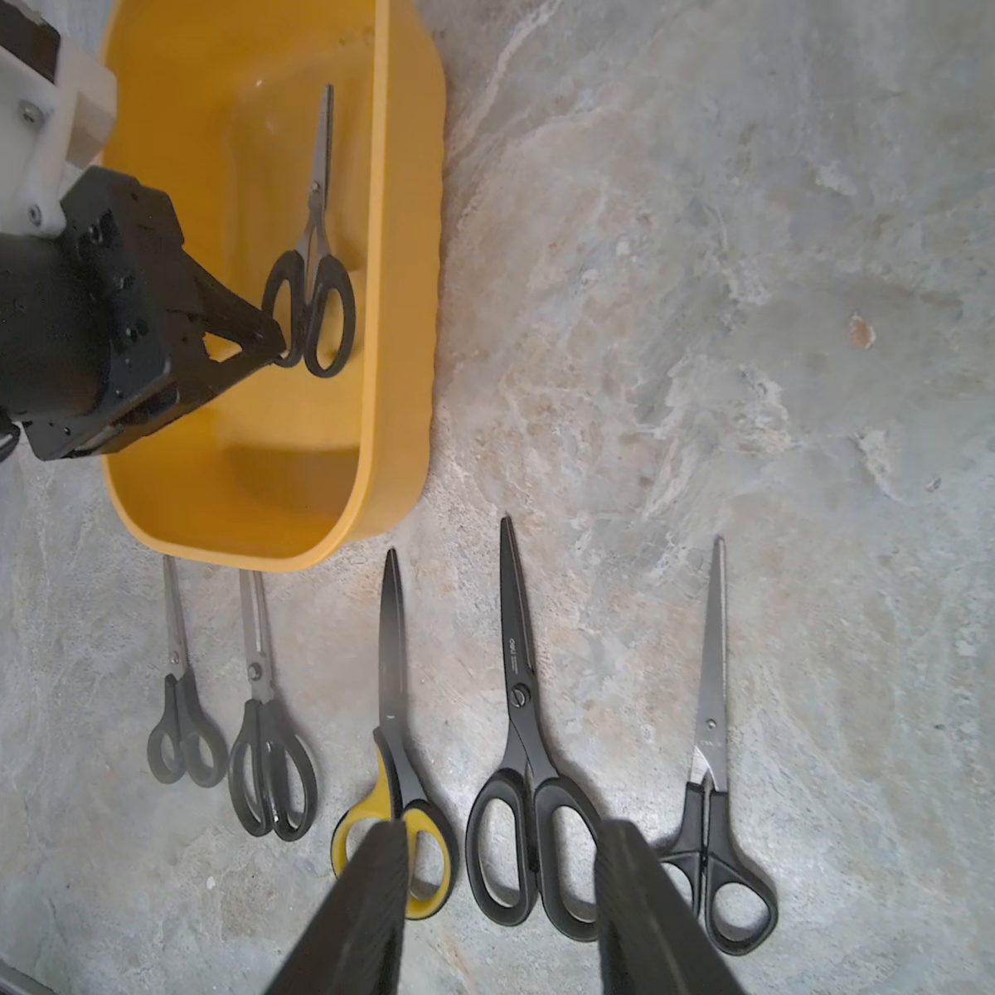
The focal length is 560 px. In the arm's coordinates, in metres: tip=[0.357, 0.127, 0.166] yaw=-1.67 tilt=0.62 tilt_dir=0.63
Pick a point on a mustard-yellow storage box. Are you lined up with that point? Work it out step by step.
Mustard-yellow storage box: at (408, 259)
Where the gripper would land if it went straight down: (660, 652)
Offset right in the image ≈ -0.092 m
Offset up in the image ≈ 0.149 m
Image right, in the arm's axes = (cos(yaw), sin(yaw)) = (cos(-1.67), sin(-1.67)) = (-0.099, -0.995)
Image up, in the arm's axes = (-sin(yaw), cos(yaw)) = (0.995, -0.099)
Move = offset right × image right + offset up × image up = -0.092 × (-0.099, -0.995) + 0.149 × (0.995, -0.099) = (0.157, 0.077) m
Goal = tip + move = (0.357, 0.127) + (0.157, 0.077) = (0.514, 0.204) m
Distance to move = √(0.157² + 0.077²) = 0.175 m
Lined up (within 0.02 m)? 0.175 ≥ 0.02, so no
